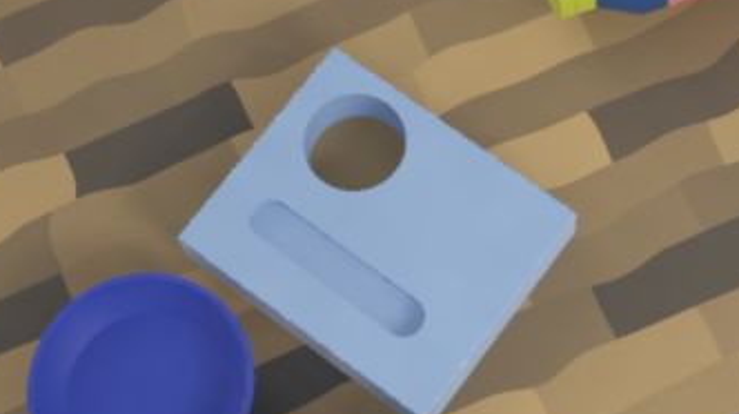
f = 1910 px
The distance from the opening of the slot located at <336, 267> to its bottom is 5 millimetres.
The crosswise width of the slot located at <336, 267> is 14 millimetres.
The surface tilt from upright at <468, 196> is 90 deg.
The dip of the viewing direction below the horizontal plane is 72 deg.
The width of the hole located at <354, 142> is 37 millimetres.
